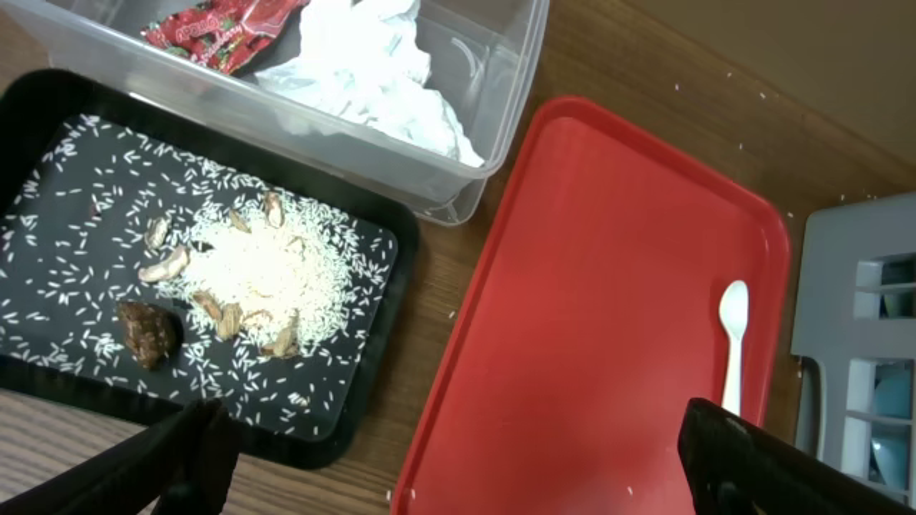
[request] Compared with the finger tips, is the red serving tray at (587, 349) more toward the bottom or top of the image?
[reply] The red serving tray at (587, 349) is closer to the top edge than the finger tips.
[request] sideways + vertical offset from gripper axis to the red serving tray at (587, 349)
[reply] It's 11.0 centimeters to the right and 17.2 centimeters down.
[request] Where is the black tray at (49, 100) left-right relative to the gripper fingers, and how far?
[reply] Looks like 27.2 centimeters to the left.
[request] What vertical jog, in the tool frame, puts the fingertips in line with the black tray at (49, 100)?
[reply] The TCP, moving up or down in gripper coordinates to center on the black tray at (49, 100), needs to go 3.2 centimeters up.
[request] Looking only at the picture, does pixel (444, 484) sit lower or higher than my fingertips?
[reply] Pixel (444, 484) is lower in the picture.
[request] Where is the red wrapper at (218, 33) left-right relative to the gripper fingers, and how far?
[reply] Looks like 18.4 centimeters to the left.
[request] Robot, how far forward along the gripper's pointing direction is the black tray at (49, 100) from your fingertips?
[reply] The black tray at (49, 100): 24.9 centimeters.
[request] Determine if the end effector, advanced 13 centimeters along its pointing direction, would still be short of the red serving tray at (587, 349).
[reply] Yes.
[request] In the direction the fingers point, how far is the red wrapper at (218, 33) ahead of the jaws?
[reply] Approx. 31.9 centimeters.
